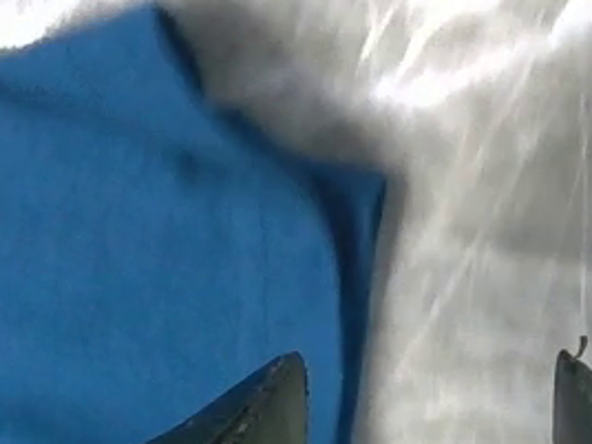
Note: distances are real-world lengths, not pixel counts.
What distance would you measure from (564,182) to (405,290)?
42mm

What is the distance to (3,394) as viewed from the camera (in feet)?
0.758

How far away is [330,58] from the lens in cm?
16.6

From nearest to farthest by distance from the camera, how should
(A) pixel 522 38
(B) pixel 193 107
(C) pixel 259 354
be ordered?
(A) pixel 522 38, (B) pixel 193 107, (C) pixel 259 354

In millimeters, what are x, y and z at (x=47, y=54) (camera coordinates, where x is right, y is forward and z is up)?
(-48, 185, 33)

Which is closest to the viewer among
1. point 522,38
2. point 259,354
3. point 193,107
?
point 522,38

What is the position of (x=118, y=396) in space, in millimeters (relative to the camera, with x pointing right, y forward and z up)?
(-42, 219, -42)

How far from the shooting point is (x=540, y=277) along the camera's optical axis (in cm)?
17.1

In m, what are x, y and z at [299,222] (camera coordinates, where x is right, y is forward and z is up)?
(0.001, 0.178, 0.000)

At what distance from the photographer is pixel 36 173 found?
19.6cm

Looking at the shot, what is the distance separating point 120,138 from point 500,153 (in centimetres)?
7.7

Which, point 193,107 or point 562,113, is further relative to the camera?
point 193,107

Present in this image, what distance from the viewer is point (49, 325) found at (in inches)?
8.44

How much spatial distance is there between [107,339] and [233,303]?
1.38 inches

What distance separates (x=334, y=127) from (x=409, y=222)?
24 mm

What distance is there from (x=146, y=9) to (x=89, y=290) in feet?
0.219

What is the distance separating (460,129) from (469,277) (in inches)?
1.27

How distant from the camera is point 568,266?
16.7 cm

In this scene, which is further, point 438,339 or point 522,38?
point 438,339

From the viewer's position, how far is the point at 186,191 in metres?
0.185

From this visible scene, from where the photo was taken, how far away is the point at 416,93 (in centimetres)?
16.3

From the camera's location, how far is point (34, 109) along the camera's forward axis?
19.1cm
